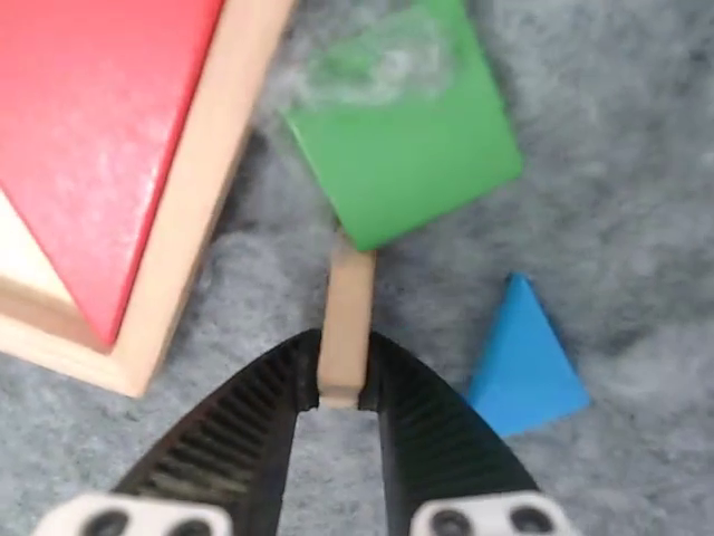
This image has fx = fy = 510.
In camera coordinates, the surface at (665, 504) has a depth of 14 cm.
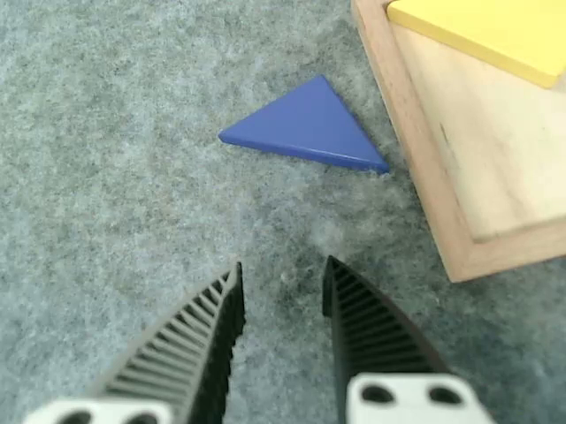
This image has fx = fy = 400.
In camera coordinates, the surface at (24, 180) has a depth of 18 cm.
